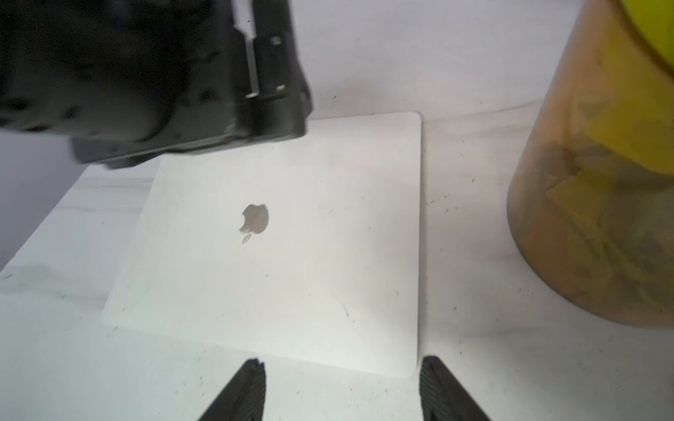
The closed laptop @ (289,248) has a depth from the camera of 10.4 inches.
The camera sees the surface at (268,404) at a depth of 8.5 inches.
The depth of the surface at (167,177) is 13.7 inches.
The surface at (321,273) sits 9.7 inches from the camera.
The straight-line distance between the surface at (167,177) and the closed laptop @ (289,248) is 7.7 inches.
